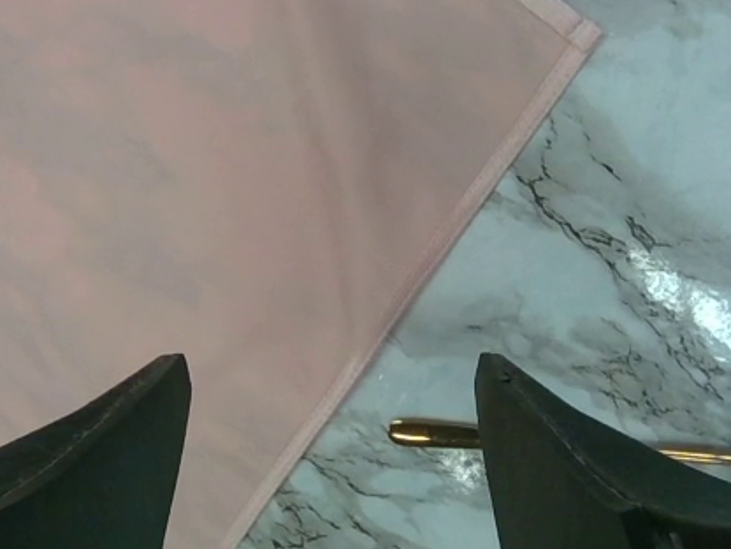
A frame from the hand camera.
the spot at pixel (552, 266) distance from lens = 25.4 centimeters
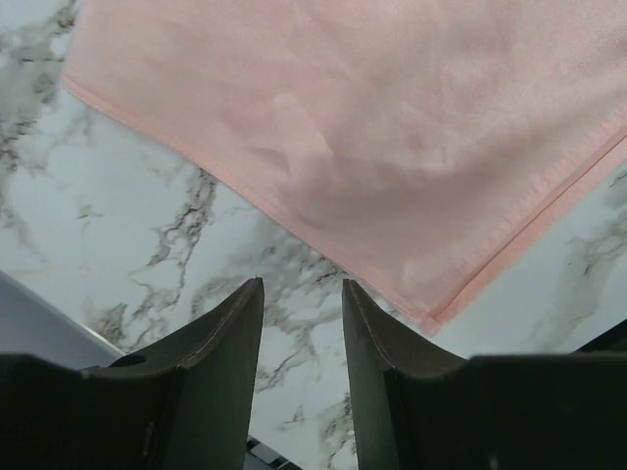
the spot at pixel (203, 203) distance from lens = 21.8 centimeters
